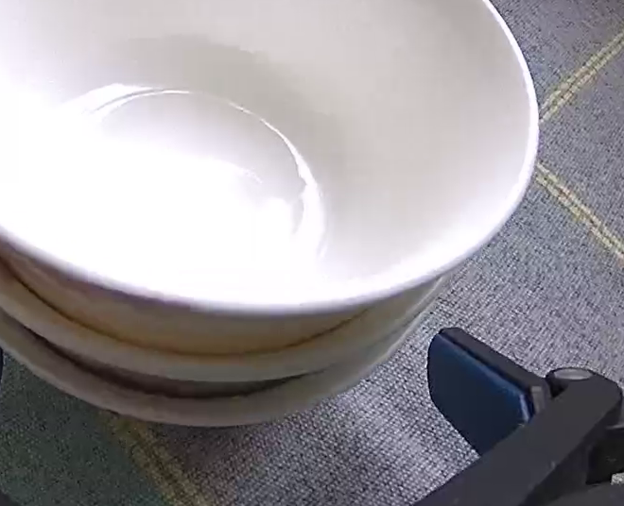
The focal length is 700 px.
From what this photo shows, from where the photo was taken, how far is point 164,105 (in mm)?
144

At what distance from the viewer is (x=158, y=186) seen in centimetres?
13.8

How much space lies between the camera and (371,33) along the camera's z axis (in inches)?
5.46

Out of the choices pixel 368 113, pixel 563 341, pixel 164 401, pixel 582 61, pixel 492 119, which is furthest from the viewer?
pixel 582 61

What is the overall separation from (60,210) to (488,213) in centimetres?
7.6

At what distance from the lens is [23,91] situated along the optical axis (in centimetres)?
12.1

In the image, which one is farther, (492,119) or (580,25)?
(580,25)

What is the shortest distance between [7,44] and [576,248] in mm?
183

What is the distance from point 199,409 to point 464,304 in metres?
0.12

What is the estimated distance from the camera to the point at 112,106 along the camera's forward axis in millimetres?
138

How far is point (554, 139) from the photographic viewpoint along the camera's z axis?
9.72 inches

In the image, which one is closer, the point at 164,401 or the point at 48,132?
the point at 164,401

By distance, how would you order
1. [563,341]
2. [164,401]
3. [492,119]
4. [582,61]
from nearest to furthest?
1. [164,401]
2. [492,119]
3. [563,341]
4. [582,61]

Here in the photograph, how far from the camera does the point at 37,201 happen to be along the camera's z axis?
0.12m

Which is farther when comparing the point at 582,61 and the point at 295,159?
the point at 582,61

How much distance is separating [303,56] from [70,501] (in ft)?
0.38

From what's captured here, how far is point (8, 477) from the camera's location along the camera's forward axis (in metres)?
0.15

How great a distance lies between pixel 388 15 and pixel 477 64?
0.077 feet

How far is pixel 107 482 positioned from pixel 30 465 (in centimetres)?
1.9

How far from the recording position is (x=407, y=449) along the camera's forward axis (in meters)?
0.18

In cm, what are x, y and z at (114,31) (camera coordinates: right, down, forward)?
(-4.0, -4.5, 13.4)

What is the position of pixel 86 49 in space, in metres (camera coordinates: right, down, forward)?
(-0.045, -0.040, 0.131)

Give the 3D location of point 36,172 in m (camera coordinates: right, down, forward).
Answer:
(-0.051, -0.014, 0.123)
